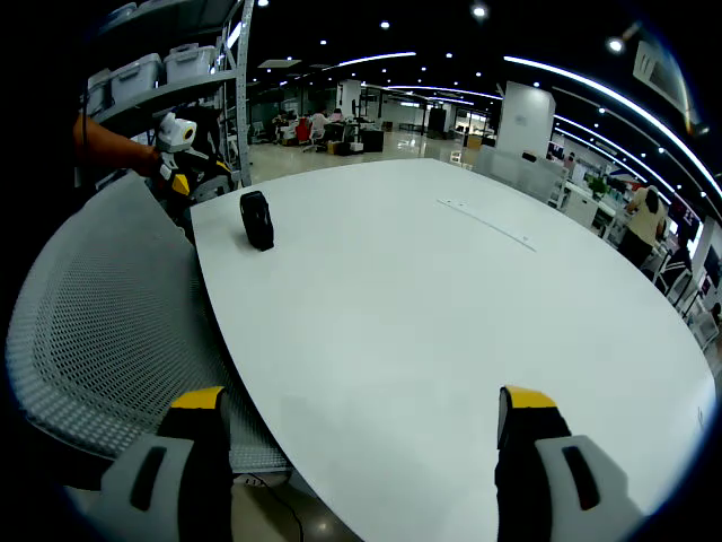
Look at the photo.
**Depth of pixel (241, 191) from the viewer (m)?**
0.628

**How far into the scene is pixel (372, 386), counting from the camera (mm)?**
211

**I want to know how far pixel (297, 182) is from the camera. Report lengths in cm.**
67.5

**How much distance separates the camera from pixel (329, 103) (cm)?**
518.3

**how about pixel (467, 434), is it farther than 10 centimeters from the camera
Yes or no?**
yes

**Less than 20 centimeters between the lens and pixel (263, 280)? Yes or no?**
no

